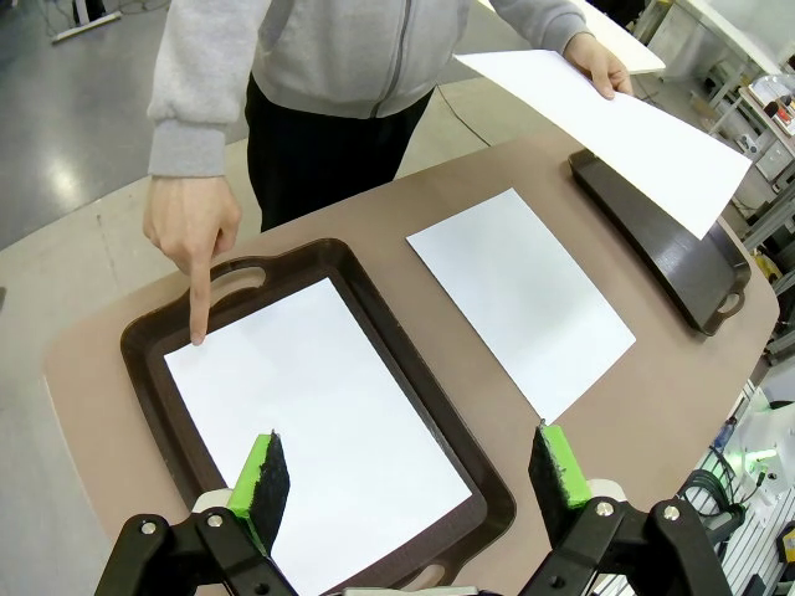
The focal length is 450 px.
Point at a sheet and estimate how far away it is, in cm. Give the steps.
Position in the image: (553, 332)
Edges: (463, 212), (591, 383)
Size in pixels = √((591 − 463)² + (383 − 212)²) = 214 px
Actual size ≈ 29.4 cm
Distance from the camera = focal length × actual size ÷ size in pixels = 450 × 29.4 ÷ 214 = 61.8 cm
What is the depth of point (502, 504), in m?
0.435
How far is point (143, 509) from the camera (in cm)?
37.2
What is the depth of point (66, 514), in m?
0.972
